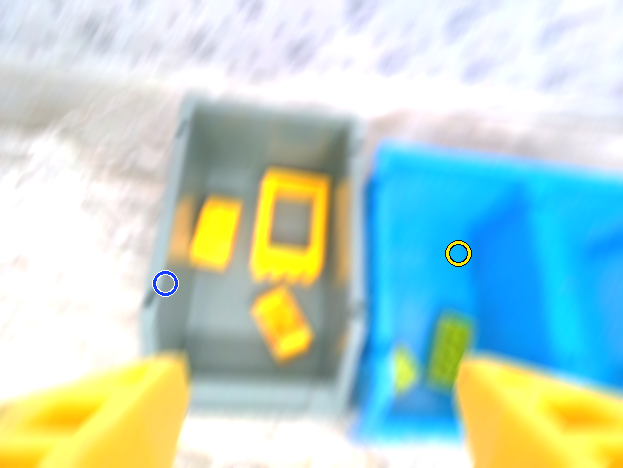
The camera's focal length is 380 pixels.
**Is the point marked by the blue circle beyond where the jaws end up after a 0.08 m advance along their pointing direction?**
yes

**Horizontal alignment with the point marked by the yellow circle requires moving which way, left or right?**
right

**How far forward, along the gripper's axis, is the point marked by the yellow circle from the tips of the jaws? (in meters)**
0.308 m

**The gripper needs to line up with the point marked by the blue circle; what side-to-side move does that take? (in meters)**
0.108 m left

